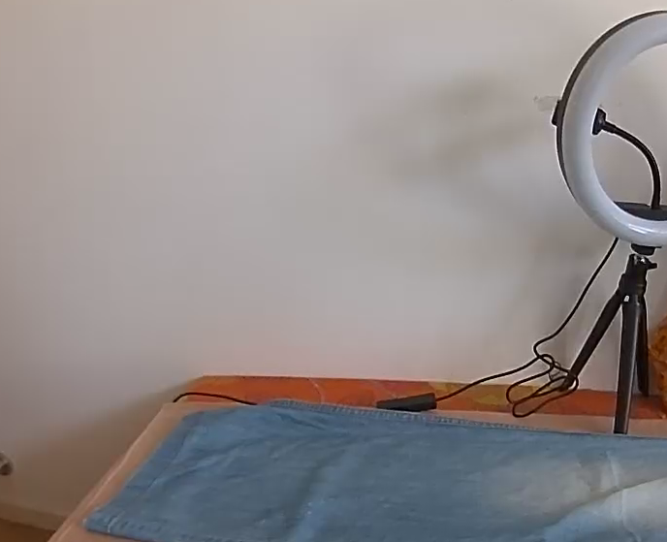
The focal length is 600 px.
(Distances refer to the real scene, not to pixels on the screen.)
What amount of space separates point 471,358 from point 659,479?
0.931 ft

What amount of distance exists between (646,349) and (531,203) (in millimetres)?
239

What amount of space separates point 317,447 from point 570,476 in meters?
0.258

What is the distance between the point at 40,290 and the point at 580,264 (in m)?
0.751

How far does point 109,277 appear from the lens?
79.8 centimetres

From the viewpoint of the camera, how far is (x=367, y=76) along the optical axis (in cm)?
66.9

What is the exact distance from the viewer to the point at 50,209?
790mm

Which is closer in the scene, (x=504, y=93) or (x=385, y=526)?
(x=385, y=526)

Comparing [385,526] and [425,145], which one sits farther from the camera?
[425,145]

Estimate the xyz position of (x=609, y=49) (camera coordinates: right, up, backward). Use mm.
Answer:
(251, 218, -492)

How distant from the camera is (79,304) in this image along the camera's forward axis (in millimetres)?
818

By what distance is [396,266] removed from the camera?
716 mm

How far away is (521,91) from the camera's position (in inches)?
25.14

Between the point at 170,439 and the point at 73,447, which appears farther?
the point at 73,447

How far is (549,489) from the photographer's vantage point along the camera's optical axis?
503 millimetres

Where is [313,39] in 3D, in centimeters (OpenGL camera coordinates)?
(-2.5, 27.6, -67.0)

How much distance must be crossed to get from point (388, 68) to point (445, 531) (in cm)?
49.9

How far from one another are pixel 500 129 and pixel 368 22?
195mm

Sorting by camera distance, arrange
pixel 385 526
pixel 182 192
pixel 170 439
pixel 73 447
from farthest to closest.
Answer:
pixel 73 447
pixel 182 192
pixel 170 439
pixel 385 526

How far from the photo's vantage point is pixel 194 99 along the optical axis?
714mm

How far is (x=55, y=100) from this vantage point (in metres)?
0.747

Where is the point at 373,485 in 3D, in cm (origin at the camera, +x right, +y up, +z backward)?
(3.6, -19.5, -52.0)

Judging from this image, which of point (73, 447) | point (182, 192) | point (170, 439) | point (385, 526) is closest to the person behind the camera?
point (385, 526)
